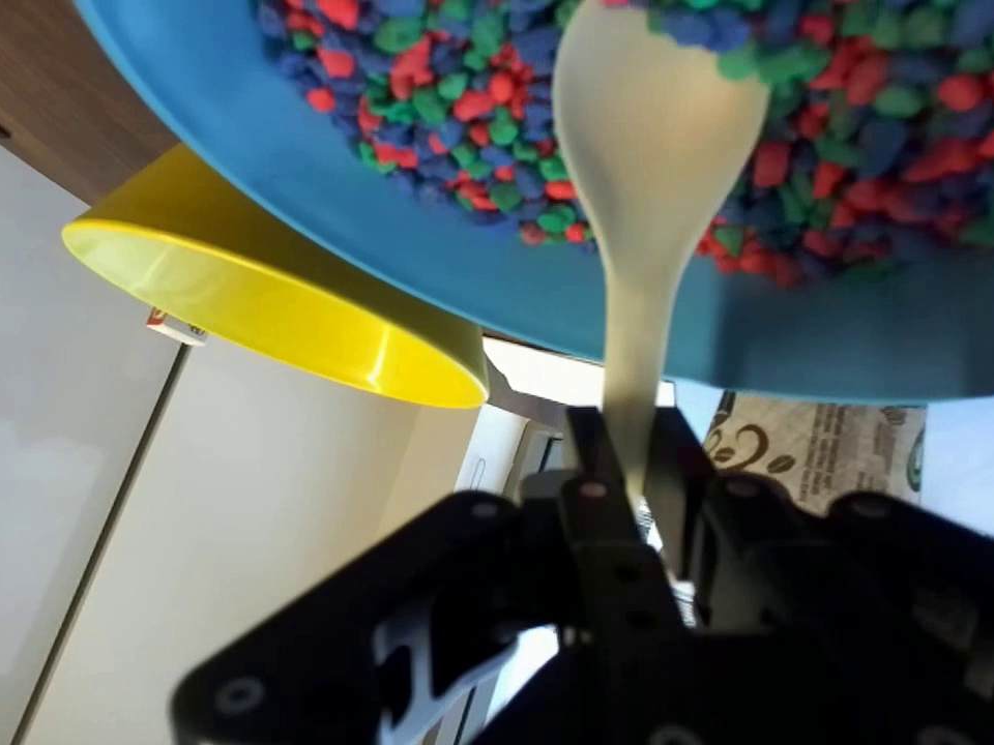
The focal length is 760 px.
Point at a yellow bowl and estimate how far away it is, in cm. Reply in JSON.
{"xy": [176, 239], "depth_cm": 23.2}
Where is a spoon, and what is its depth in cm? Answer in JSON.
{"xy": [660, 122], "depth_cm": 13.9}
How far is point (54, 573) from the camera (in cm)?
153.1
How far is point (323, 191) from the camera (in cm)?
18.1
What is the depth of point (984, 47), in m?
0.112
